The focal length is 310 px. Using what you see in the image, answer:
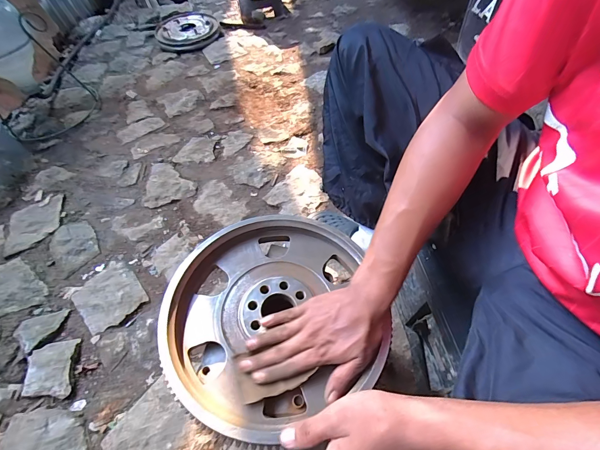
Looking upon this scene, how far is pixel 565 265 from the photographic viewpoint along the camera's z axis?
0.822 ft

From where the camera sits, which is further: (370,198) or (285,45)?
(285,45)

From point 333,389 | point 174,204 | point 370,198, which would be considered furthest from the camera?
point 174,204

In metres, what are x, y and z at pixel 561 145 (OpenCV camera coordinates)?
(0.230, -0.070, 0.263)

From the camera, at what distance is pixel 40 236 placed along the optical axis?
88.5 centimetres

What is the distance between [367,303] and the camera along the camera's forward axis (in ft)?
1.258

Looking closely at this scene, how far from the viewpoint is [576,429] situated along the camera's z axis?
8.36 inches

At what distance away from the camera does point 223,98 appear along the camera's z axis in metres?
1.236

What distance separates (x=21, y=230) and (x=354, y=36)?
101.7 cm

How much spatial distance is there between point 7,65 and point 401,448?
1.446 m

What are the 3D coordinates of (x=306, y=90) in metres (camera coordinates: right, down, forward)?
(0.029, -0.537, 1.221)

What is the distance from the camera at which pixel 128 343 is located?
28.15 inches

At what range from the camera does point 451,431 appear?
9.52 inches

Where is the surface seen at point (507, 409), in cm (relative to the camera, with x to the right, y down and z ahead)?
(16.4, 14.5, 24.0)

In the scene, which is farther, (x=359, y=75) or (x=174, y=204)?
(x=174, y=204)

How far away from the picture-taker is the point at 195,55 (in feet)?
4.584

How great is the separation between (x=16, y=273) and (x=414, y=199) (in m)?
0.977

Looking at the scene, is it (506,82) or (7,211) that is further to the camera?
(7,211)

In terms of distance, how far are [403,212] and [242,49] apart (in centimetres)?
140.9

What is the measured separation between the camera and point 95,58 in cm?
144.5

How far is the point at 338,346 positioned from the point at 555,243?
25.1 cm

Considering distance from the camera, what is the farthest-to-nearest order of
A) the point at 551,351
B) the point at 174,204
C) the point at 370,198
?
1. the point at 174,204
2. the point at 370,198
3. the point at 551,351

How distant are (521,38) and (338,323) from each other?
1.113ft
